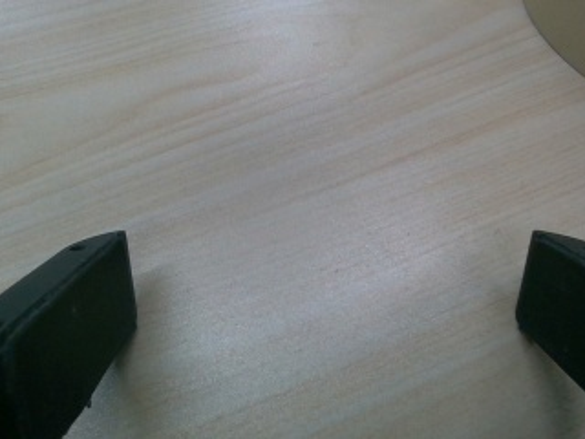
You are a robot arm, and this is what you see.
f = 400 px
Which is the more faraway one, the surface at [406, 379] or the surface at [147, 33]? The surface at [147, 33]
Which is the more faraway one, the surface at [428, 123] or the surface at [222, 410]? The surface at [428, 123]
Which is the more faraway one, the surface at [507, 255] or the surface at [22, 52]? The surface at [22, 52]
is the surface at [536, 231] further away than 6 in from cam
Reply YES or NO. NO
